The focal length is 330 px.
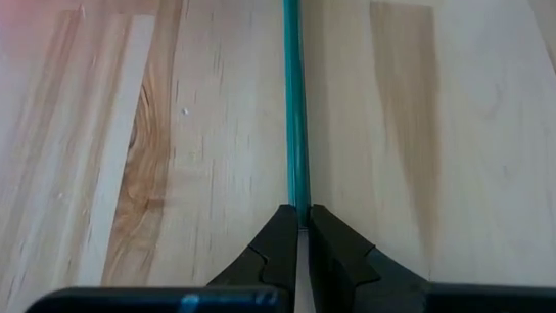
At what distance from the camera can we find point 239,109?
4.20 inches

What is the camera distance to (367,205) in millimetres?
97

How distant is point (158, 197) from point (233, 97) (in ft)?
0.13

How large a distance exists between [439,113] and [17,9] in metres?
0.15

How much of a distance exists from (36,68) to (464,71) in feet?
0.48

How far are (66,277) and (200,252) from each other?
3.6 centimetres

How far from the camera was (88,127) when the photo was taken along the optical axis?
0.335 feet

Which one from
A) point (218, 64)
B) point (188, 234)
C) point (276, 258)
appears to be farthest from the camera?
point (218, 64)

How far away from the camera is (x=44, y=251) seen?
89 millimetres

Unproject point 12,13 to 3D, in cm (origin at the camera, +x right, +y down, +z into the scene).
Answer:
(-9.3, -5.0, 11.5)

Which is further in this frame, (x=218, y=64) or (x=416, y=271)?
(x=218, y=64)

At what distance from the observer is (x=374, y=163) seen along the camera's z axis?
102 millimetres

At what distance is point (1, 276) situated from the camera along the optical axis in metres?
0.09

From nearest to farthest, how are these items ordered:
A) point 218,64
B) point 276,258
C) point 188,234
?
point 276,258
point 188,234
point 218,64

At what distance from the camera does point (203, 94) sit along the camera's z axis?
0.11 m

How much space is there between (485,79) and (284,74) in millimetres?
72

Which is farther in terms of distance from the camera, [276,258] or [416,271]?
[416,271]

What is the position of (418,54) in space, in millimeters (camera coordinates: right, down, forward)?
(50, -36, 118)

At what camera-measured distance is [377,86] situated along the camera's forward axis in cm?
11.2

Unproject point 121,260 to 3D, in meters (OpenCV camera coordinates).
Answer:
(-0.043, 0.028, 0.089)

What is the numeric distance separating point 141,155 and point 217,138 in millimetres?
23

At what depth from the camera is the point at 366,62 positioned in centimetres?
11.5

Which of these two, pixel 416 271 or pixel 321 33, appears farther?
pixel 321 33
